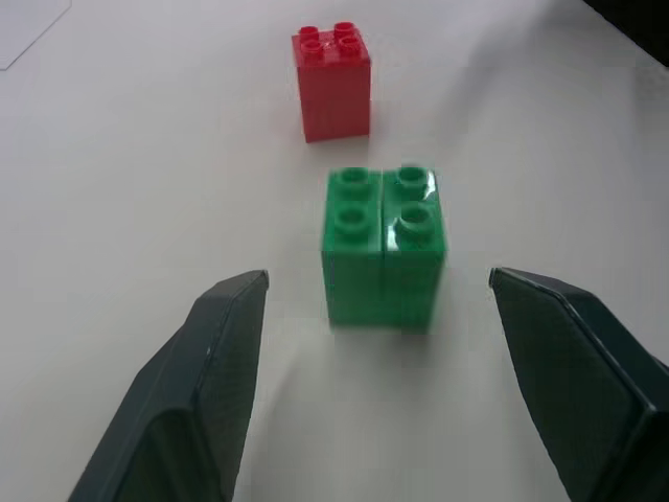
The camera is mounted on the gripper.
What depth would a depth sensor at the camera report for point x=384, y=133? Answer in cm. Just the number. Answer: 18.6
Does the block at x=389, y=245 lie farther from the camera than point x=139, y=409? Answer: yep
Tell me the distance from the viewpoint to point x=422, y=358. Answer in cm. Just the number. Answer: 11.5
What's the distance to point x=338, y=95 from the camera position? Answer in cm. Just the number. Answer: 16.9
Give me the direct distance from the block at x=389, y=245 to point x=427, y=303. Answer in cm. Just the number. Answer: 2.3
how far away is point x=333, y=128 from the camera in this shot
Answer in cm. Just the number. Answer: 17.9
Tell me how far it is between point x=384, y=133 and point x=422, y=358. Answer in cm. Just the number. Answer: 11.0
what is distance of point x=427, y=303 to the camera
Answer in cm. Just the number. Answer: 11.1
